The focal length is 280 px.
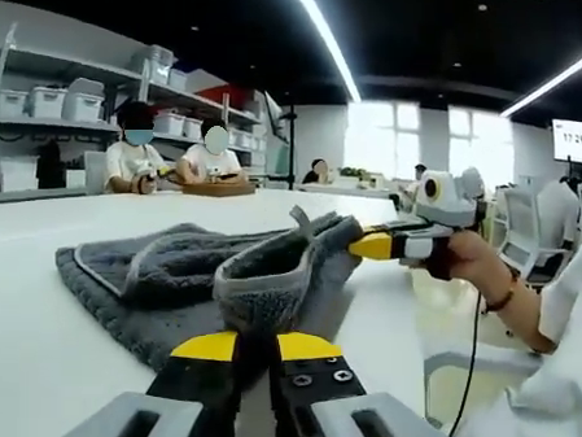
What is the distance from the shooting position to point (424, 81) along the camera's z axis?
14.245ft

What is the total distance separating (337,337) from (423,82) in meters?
5.669

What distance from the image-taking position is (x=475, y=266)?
0.312 meters

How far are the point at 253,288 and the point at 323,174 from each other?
432.1cm

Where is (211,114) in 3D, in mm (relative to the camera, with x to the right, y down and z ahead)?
(-1171, -1580, 3839)

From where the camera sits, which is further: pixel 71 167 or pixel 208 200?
pixel 71 167

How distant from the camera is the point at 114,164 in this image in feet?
4.582

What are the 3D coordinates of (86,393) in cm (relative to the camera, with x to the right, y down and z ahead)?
(-10.9, 10.1, 9.7)

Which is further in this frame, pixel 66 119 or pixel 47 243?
pixel 66 119

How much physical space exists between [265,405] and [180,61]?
4.474 m

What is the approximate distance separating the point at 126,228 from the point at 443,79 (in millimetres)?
5474

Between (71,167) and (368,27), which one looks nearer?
(71,167)

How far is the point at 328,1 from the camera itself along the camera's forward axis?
2.394 meters

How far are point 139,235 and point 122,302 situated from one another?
30.0cm

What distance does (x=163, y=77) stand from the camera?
2.478 meters

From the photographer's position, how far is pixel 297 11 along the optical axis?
2566 mm

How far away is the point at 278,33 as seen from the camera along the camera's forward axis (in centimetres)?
307.7

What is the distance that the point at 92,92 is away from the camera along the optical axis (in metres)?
1.707

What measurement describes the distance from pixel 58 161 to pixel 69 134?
1.570ft

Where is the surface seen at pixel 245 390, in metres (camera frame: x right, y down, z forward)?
(-0.023, 0.101, 0.136)

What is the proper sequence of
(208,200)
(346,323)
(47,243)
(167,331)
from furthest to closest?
(208,200)
(47,243)
(346,323)
(167,331)

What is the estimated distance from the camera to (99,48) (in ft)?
6.797

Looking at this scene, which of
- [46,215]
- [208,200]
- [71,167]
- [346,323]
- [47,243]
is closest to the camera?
[346,323]
